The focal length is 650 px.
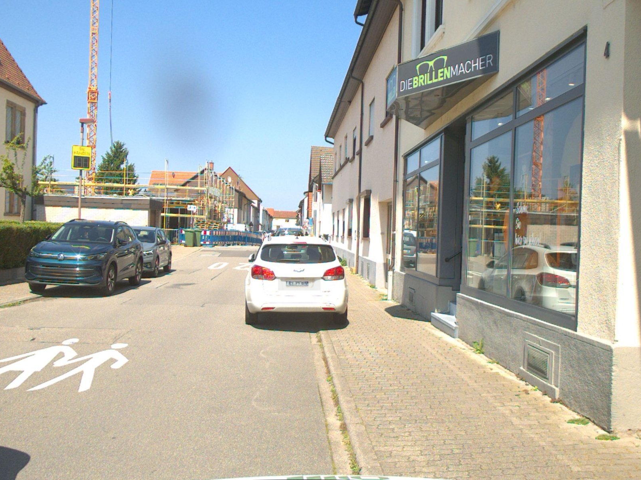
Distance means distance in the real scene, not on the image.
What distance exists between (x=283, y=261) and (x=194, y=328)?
180 cm

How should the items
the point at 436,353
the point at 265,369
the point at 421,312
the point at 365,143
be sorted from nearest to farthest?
1. the point at 265,369
2. the point at 436,353
3. the point at 421,312
4. the point at 365,143

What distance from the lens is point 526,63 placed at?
24.0 feet

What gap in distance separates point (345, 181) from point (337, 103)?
11.5 ft

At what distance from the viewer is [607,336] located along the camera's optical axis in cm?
528

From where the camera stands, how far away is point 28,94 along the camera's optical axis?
3364 cm

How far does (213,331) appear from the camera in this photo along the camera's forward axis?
10243 millimetres

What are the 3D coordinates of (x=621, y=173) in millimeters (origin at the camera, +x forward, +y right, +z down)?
(5147, 2369, -498)

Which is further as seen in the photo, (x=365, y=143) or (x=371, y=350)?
(x=365, y=143)

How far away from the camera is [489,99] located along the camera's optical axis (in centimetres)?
859

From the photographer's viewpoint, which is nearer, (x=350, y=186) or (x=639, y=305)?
(x=639, y=305)

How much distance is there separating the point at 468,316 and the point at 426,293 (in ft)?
8.89

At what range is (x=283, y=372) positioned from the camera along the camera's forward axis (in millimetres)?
7545

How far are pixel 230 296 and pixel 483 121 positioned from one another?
314 inches

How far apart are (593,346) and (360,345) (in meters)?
4.07

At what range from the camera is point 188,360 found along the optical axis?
7.91 m

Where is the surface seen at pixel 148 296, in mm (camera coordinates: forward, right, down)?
(15030, -4033, 1259)

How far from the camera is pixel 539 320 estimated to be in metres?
6.60

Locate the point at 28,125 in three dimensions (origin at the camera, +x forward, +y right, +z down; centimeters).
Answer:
(3453, -1578, -593)

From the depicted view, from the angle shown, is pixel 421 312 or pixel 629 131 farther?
pixel 421 312

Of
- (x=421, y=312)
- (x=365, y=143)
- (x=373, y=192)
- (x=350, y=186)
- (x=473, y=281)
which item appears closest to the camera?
(x=473, y=281)

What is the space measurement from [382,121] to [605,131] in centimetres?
1346

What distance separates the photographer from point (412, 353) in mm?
8583
